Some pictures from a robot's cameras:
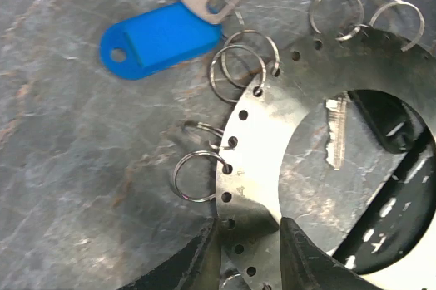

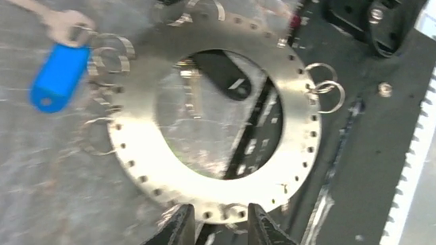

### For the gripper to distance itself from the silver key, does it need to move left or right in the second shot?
right

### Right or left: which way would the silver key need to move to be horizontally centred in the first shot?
left

